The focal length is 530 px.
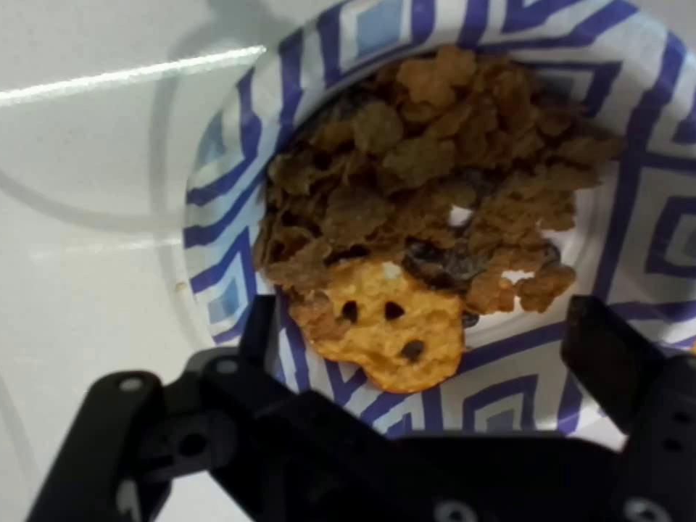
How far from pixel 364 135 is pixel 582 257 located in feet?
0.272

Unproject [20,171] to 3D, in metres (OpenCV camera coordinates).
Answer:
(-0.117, -0.032, 0.184)

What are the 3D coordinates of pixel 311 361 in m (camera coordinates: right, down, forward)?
(-0.013, 0.035, 0.185)

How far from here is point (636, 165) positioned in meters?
0.146

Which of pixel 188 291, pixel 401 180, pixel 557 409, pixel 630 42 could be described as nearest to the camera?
pixel 630 42

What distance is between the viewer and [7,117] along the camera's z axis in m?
0.175

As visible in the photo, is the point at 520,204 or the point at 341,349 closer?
the point at 520,204

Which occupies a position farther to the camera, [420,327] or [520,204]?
[420,327]

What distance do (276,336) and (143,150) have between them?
84 mm

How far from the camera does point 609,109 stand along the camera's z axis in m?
0.138

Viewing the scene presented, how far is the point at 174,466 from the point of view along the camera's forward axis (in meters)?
0.111

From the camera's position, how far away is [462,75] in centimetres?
13.9

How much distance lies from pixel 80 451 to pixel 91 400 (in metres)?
0.014

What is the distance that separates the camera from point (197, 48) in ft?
0.530

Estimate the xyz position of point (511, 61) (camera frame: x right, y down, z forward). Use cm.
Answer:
(4.2, -5.1, 13.9)

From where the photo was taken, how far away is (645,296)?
156mm

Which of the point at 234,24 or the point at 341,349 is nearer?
the point at 234,24

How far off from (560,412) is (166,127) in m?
0.159

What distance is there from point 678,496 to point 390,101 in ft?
0.354

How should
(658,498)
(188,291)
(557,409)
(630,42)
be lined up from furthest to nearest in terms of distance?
(188,291)
(557,409)
(630,42)
(658,498)

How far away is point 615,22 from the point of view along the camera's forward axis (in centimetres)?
11.3

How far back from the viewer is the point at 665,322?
5.95 inches

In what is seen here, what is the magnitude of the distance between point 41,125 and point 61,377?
118 mm
